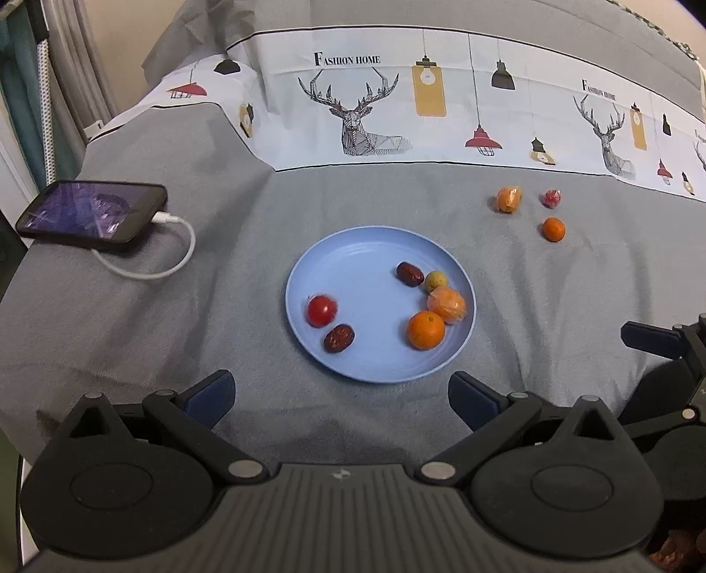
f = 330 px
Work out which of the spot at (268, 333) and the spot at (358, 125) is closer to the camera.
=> The nearer one is the spot at (268, 333).
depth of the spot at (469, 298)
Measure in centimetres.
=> Roughly 33.1 centimeters.
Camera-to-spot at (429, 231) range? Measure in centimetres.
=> I'd say 42.6 centimeters.
